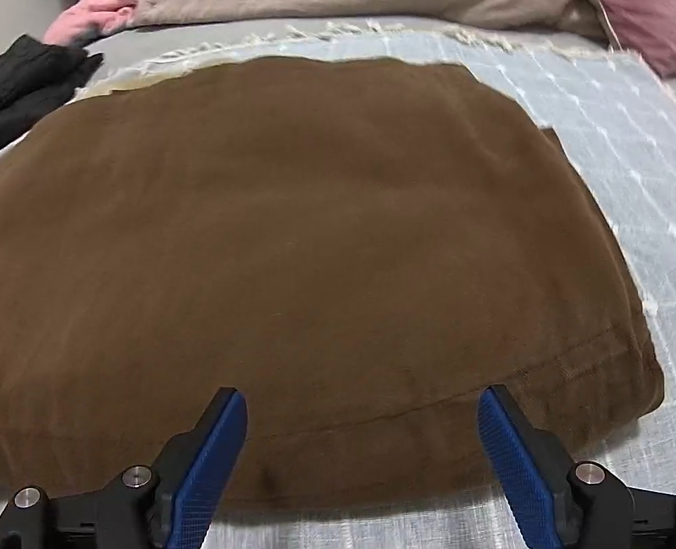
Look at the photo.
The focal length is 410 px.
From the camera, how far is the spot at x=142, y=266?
About 20.4cm from the camera.
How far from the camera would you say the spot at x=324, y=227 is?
About 21.3cm from the camera.
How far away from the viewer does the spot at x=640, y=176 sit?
That's 32.1cm.
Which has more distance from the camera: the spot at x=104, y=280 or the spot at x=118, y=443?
The spot at x=104, y=280 sits farther back.
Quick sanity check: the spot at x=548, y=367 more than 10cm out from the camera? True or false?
true
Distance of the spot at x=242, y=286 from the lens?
Roughly 19.2cm from the viewpoint.
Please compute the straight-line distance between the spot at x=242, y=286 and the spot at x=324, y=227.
The distance is about 5.3cm.
